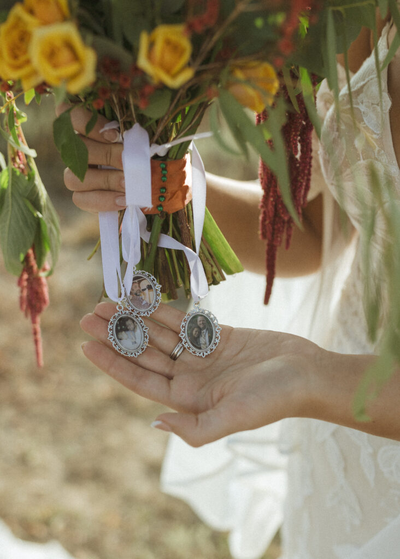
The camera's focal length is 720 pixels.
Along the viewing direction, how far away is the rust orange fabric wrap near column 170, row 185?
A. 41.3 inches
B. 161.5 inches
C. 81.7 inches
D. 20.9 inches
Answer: D. 20.9 inches
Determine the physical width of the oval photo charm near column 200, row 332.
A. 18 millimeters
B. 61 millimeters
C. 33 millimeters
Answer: C. 33 millimeters
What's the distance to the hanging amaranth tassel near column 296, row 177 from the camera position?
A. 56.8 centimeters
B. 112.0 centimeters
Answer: A. 56.8 centimeters
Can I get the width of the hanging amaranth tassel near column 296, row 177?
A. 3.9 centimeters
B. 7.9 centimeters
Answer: A. 3.9 centimeters
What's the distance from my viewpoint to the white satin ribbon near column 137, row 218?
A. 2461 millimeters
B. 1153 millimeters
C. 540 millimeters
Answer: C. 540 millimeters
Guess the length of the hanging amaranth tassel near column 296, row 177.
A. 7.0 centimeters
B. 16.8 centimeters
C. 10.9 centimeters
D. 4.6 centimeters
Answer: B. 16.8 centimeters
